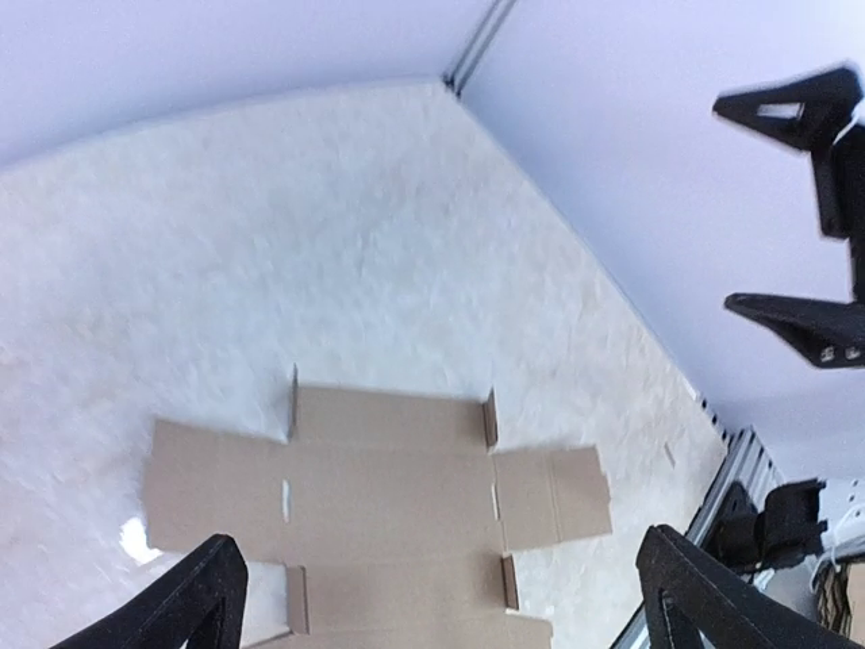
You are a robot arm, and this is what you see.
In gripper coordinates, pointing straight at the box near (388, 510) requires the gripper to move down.
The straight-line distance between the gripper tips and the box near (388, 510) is 275 millimeters.
